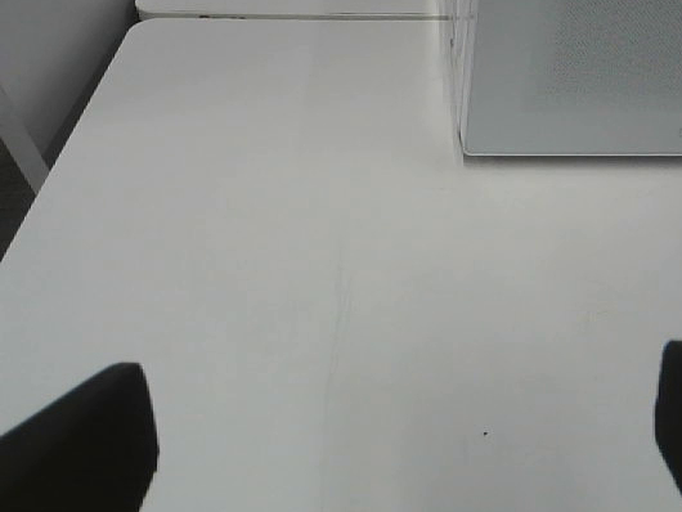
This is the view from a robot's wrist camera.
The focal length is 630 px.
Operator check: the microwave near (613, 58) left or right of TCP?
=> Confirmed: right.
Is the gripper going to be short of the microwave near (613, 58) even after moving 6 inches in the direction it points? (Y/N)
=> Y
